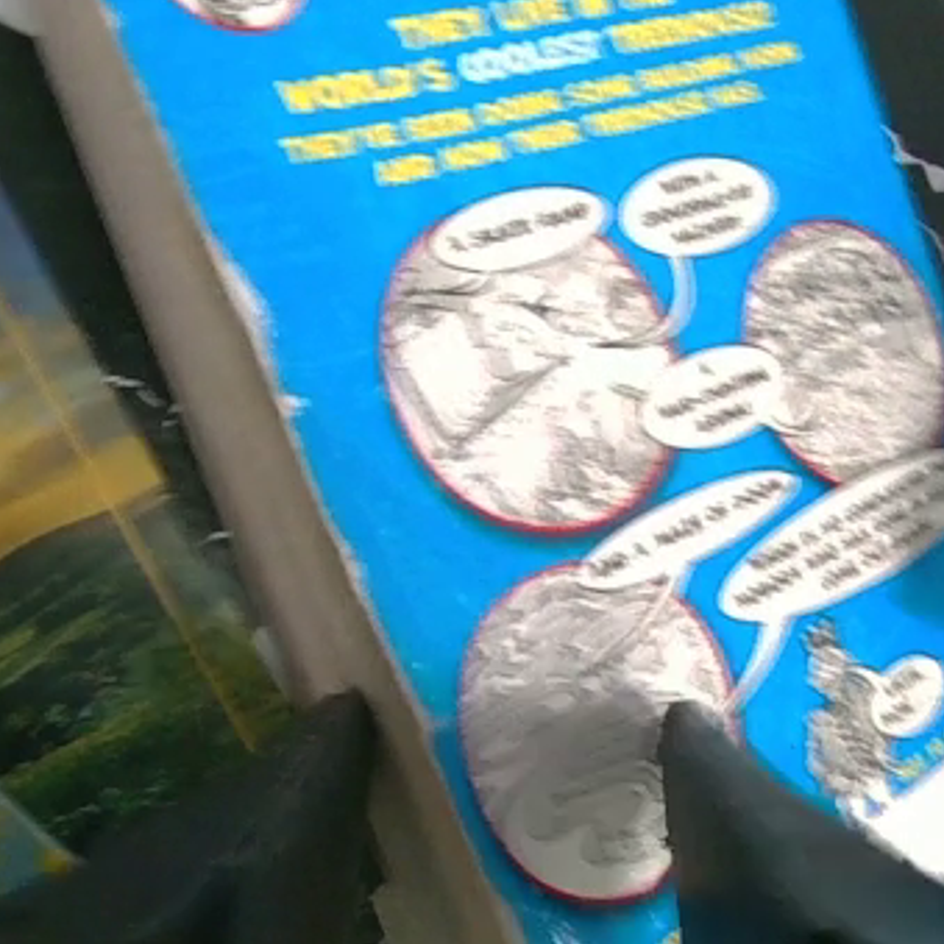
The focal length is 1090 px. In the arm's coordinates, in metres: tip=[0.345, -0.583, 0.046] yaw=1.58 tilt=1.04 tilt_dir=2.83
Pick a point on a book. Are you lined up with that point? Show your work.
Book: at (588, 363)
Where the gripper would land if lowered straight down: (513, 721)
Offset right in the image ≈ 0.003 m
Offset up in the image ≈ 0.047 m
Image right, in the arm's axes = (cos(yaw), sin(yaw)) = (cos(1.58), sin(1.58)) = (-0.009, 1.000)
Image up, in the arm's axes = (-sin(yaw), cos(yaw)) = (-1.000, -0.009)
Move = offset right * image right + offset up * image up = 0.003 * (-0.009, 1.000) + 0.047 * (-1.000, -0.009) = (-0.047, 0.003) m
Target = tip + move = (0.345, -0.583) + (-0.047, 0.003) = (0.298, -0.580) m
Distance to move = sqrt((-0.047)^2 + 0.003^2) = 0.047 m
Lined up (within 0.02 m)? 0.047 >= 0.02, so no
